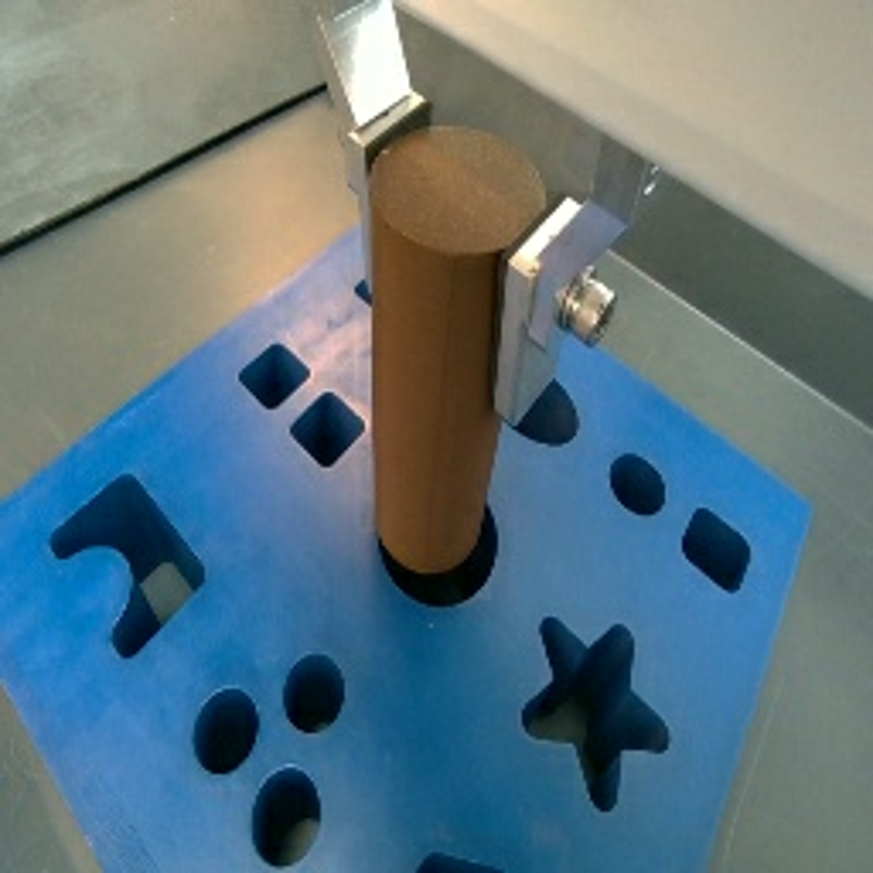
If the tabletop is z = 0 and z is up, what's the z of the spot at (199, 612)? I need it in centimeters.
4.9 cm

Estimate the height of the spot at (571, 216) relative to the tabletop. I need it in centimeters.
15.5 cm

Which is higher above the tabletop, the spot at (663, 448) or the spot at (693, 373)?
The spot at (663, 448)

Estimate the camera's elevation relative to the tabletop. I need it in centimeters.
21.4 cm

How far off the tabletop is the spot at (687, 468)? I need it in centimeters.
5.0 cm

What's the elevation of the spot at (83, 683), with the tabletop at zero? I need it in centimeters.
5.0 cm

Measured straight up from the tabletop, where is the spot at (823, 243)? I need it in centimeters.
17.9 cm

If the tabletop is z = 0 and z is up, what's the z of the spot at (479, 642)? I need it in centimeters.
5.0 cm

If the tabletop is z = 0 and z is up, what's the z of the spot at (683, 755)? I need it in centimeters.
5.1 cm

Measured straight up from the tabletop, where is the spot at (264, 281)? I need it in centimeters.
0.0 cm

